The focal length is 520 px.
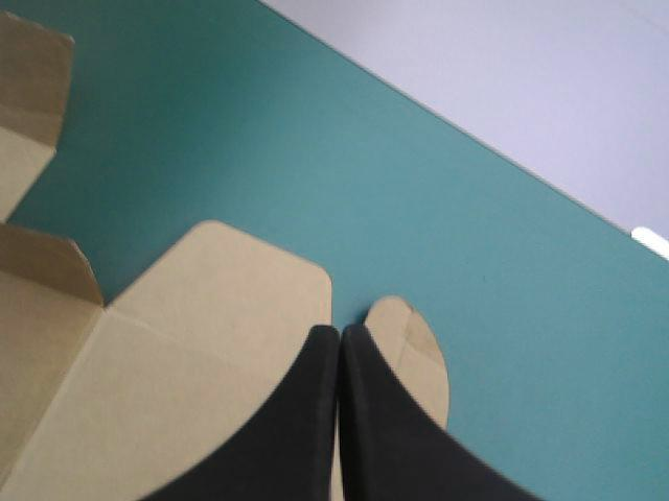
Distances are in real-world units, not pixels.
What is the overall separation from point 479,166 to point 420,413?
47.1 centimetres

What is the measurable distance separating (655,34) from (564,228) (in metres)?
0.34

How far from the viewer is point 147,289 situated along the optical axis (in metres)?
0.40

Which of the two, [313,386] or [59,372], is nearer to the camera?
[313,386]

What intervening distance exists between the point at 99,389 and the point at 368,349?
323mm

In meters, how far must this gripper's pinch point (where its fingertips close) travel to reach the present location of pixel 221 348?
0.29

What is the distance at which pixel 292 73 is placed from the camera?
0.50 m

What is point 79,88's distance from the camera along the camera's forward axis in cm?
43.9

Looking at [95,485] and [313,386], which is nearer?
[313,386]

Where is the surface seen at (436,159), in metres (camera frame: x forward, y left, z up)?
(0.514, -0.102, 0.067)

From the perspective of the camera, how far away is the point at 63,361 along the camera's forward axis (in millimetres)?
364

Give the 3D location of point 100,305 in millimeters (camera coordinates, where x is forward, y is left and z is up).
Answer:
(381, 170, -58)

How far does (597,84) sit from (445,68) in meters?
0.20

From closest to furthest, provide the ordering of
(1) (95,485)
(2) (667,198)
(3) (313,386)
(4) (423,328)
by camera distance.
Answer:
(3) (313,386), (1) (95,485), (4) (423,328), (2) (667,198)

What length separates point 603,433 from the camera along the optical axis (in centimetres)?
46.2

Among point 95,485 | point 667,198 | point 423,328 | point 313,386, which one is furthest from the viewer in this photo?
point 667,198

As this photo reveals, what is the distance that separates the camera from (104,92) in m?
0.44

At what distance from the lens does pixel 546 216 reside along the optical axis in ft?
1.73

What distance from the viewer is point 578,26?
0.64 metres

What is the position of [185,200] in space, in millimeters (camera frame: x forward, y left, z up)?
(429, 123, 21)

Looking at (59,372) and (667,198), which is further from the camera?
(667,198)

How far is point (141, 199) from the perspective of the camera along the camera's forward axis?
0.42 meters

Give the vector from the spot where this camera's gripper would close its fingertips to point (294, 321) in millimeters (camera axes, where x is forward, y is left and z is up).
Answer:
(297, 33, -46)

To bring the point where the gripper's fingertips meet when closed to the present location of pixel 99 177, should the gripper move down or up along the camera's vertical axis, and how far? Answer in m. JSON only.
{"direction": "up", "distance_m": 0.071}

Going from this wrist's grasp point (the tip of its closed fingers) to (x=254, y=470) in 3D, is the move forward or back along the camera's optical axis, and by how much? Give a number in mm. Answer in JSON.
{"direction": "back", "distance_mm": 57}

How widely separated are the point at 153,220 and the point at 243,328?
0.11m

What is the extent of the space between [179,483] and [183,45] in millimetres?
478
